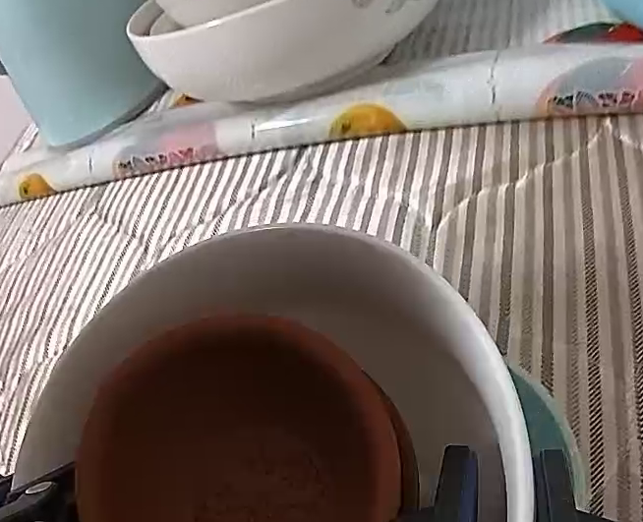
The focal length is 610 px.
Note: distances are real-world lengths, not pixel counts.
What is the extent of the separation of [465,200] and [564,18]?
160mm

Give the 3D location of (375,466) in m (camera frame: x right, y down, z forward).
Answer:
(0.009, 0.040, 0.115)

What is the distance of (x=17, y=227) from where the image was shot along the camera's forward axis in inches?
15.76

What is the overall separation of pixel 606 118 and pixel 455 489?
22.2cm

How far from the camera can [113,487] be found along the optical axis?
123mm

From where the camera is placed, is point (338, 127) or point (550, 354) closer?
point (550, 354)

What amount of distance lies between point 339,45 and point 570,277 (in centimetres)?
15.8

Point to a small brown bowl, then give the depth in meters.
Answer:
(237,468), 0.135 meters

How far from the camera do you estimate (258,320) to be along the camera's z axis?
0.440ft

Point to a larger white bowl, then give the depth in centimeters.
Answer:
(296, 35), 27.2 centimeters

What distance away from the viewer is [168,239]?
0.316 meters

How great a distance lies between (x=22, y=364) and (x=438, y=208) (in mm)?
239

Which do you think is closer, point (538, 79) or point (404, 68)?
point (538, 79)

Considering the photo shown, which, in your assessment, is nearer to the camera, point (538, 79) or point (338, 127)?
point (538, 79)

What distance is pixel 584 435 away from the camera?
171mm

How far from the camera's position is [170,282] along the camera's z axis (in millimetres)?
150

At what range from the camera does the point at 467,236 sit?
0.791 feet

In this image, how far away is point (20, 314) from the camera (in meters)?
0.336

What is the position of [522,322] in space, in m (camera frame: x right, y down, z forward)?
(0.071, 0.022, 0.206)
